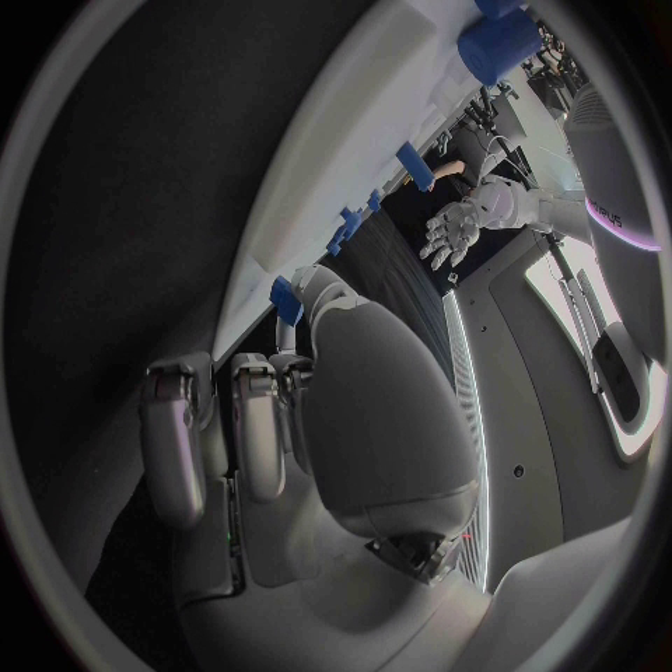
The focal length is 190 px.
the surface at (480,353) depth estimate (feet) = 6
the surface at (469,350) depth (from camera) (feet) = 6
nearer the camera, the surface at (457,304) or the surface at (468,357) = surface at (468,357)
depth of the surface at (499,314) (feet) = 6
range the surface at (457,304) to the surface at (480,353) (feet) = 4
